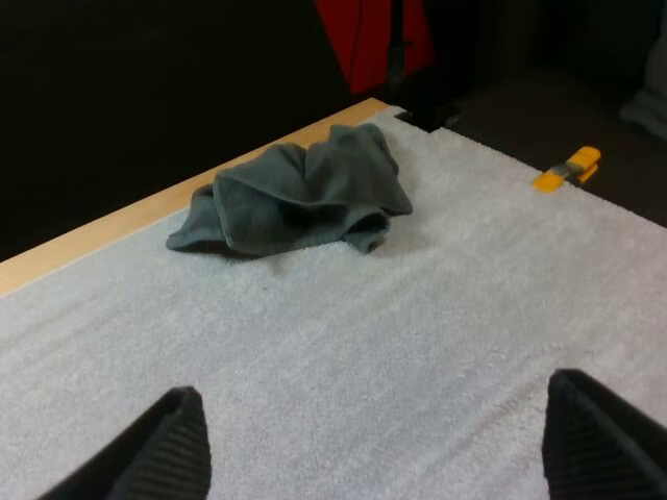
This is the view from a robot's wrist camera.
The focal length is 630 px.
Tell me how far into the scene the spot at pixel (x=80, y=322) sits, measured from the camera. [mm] I'd estimate 618 mm.
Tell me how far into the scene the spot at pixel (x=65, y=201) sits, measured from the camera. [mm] I'd estimate 1148 mm.
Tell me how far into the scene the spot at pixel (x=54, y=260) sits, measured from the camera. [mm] I'd estimate 689 mm.
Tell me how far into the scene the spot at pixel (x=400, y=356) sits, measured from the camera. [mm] I'd estimate 573 mm.
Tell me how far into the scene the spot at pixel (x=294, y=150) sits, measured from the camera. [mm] I'd estimate 740 mm.
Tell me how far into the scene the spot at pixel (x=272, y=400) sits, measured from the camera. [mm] I'd estimate 538 mm.
